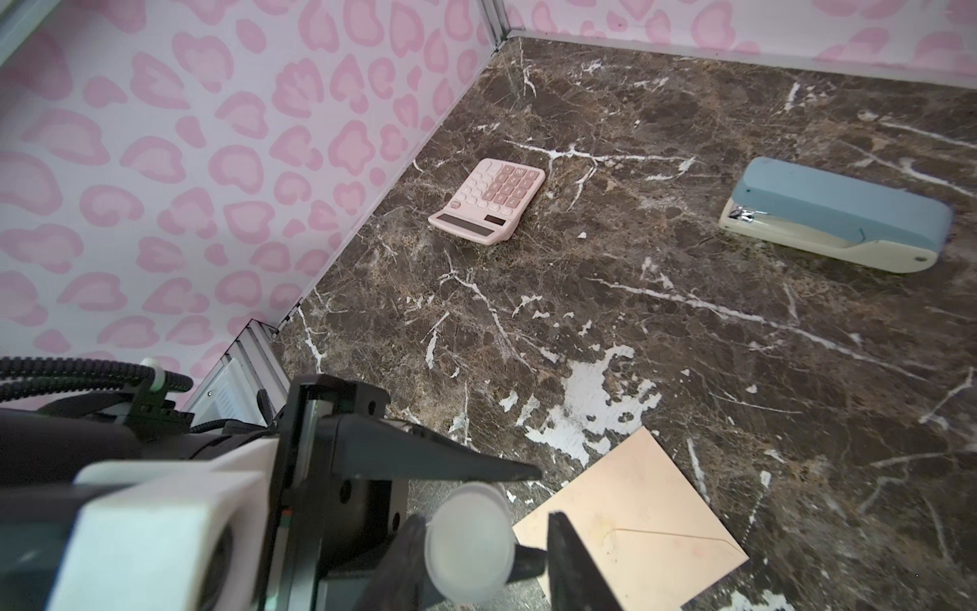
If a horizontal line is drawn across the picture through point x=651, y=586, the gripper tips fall above it.
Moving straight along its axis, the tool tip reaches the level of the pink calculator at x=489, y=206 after 43 centimeters.
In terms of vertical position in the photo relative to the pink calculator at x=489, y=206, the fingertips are further down.
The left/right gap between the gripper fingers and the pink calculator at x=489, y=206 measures 1 centimeter to the right.
